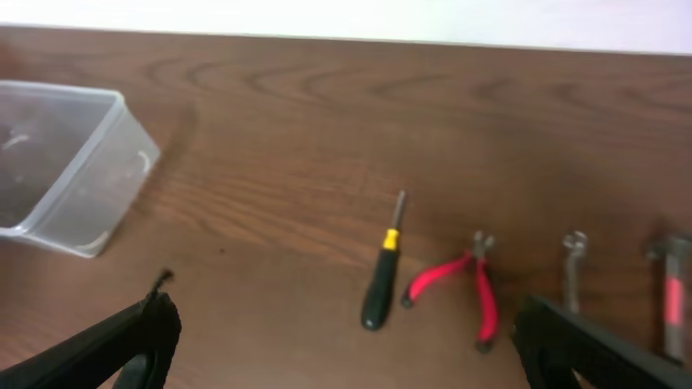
Would the gripper have to move left or right to meet the wrench at pixel <573, 271>? Answer in JSON. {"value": "right"}
From the TCP, which is closer: the black-handled screwdriver at pixel <381, 283> or the hammer at pixel <673, 294>? Answer in JSON. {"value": "black-handled screwdriver"}
Along the gripper's pointing direction, how far is the fingertip plane from the wrench at pixel <573, 271> in cm? Roughly is fine. Answer in JSON. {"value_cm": 19}
